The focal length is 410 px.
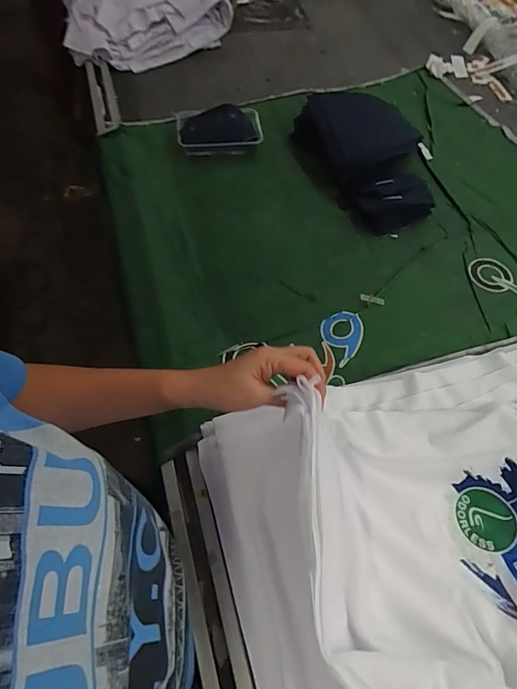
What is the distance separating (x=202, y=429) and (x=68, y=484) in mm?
287

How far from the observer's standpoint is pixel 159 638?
338mm

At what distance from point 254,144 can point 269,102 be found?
0.238m

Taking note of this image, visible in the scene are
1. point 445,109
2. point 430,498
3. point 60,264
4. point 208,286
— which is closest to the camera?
point 430,498

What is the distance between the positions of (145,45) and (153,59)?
3.2cm

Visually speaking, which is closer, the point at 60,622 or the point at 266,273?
the point at 60,622

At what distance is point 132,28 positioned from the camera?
1.020 metres

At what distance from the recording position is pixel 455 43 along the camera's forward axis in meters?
1.285

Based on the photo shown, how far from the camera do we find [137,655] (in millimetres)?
318

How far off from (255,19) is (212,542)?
1.367 metres

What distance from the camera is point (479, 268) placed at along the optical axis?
0.740 meters

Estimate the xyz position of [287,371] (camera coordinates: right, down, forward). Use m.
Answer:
(0.028, 0.027, 0.399)

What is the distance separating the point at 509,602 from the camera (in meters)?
0.421

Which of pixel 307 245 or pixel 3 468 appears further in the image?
pixel 307 245

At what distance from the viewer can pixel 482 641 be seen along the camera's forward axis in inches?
15.72

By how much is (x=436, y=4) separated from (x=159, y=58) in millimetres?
875

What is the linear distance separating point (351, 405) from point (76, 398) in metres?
0.318

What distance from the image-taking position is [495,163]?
35.26 inches

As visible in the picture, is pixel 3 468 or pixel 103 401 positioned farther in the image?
pixel 103 401

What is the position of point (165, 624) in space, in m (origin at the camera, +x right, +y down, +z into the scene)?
(-0.079, 0.238, 0.351)

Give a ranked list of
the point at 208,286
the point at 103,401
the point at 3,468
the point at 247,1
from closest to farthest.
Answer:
1. the point at 3,468
2. the point at 103,401
3. the point at 208,286
4. the point at 247,1

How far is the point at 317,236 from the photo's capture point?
0.754 metres

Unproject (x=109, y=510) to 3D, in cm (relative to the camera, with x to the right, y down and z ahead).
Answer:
(-10.3, 11.4, 28.5)
